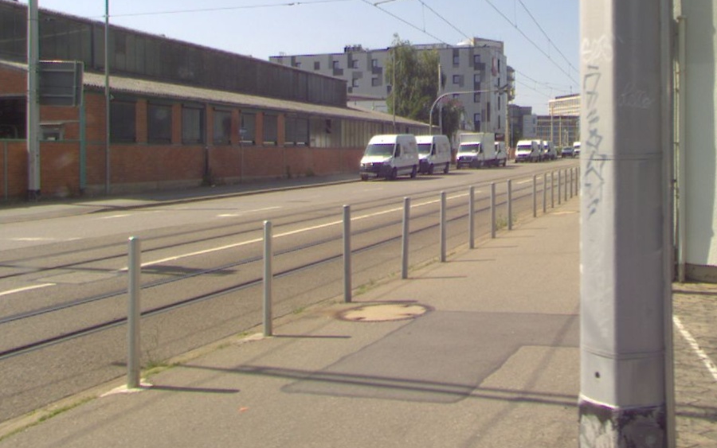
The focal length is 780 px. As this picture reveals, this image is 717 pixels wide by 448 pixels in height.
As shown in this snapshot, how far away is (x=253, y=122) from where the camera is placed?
4067 centimetres

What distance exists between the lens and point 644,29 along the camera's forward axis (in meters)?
2.92

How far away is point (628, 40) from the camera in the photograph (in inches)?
116

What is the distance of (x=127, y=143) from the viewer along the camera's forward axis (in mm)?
31519

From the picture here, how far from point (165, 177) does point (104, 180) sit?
3.78m

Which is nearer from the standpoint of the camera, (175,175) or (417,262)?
(417,262)

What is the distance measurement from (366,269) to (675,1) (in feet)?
24.5

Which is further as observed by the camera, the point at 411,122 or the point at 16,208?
the point at 411,122

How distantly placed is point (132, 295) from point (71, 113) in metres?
22.8

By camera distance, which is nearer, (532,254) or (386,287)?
(386,287)

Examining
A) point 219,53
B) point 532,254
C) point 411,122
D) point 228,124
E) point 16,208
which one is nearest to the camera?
point 532,254

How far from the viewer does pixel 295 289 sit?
349 inches

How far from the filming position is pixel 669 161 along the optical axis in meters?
3.01

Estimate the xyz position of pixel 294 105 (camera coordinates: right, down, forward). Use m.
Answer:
(-3.86, -7.00, 47.90)

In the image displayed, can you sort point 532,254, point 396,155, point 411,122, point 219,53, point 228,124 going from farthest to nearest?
point 411,122, point 219,53, point 396,155, point 228,124, point 532,254

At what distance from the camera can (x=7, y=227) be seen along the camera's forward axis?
18958 millimetres

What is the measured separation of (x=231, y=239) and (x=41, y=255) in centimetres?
305

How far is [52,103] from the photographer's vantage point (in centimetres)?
2667

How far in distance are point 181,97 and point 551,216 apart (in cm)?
2153

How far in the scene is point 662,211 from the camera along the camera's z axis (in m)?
2.99

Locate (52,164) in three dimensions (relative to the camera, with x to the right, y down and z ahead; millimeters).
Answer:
(-10512, -2032, 27984)

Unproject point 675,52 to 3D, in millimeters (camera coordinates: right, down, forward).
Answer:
(1290, -666, 3040)

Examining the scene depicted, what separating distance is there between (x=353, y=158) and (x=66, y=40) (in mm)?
21584
